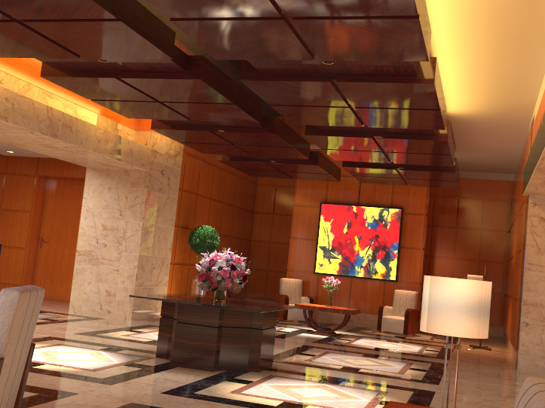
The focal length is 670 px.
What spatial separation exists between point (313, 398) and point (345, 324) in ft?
22.1

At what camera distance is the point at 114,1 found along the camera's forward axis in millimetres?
5918

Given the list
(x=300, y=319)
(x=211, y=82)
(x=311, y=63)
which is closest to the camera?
(x=311, y=63)

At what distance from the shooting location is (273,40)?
6.10 m

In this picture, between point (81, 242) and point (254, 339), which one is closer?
point (254, 339)

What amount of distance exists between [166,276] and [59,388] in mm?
7532

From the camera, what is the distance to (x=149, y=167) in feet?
40.7

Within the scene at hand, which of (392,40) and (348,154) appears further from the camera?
(348,154)

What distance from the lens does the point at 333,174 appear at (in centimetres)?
1454

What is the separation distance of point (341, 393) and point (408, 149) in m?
4.88

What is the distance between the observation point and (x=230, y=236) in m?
17.4

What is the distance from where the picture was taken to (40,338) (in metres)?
8.80

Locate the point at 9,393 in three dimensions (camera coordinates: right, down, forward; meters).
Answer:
(-1.63, 1.18, 4.19)

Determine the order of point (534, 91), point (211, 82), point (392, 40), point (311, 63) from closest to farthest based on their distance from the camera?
1. point (392, 40)
2. point (311, 63)
3. point (211, 82)
4. point (534, 91)

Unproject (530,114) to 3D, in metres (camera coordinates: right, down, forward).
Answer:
(4.32, -1.51, 11.07)

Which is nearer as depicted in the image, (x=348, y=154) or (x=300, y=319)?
(x=348, y=154)

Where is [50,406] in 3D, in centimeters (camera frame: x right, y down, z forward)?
(-171, 156, 520)

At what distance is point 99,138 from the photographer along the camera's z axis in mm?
10792

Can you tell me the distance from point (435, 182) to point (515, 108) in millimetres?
3279

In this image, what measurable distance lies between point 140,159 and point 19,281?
15.1 feet

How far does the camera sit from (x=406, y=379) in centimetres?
818

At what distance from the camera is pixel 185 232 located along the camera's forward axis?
48.5ft

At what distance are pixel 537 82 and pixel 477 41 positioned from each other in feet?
6.11
